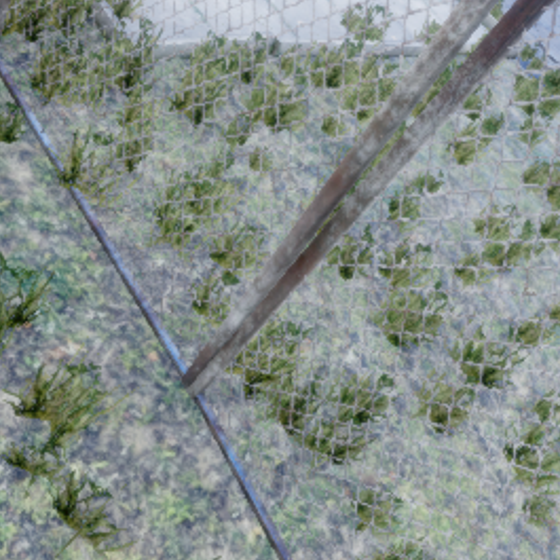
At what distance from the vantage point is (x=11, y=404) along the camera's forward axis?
2780 mm

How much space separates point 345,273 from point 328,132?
1.53 meters

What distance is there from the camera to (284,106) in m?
5.01

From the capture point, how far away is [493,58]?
194cm

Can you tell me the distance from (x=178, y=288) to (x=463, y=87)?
7.07ft

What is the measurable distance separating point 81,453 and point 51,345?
54 centimetres

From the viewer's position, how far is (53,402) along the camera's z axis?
9.24 feet

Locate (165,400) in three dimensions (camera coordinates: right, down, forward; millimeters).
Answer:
(-563, 587, 3299)

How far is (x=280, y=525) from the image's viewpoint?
3.08 metres

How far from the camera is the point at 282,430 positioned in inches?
140

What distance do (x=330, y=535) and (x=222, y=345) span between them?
1101mm

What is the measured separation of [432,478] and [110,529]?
200 centimetres

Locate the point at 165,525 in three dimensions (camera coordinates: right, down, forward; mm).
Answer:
(-501, 1063, 2938)

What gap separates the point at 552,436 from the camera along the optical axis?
4.65 meters

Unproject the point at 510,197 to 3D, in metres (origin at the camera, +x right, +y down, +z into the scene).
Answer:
(2.18, -0.79, 6.48)

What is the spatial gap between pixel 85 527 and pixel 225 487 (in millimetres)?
728

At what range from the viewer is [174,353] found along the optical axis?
11.2 ft

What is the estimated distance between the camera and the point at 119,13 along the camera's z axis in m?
4.86
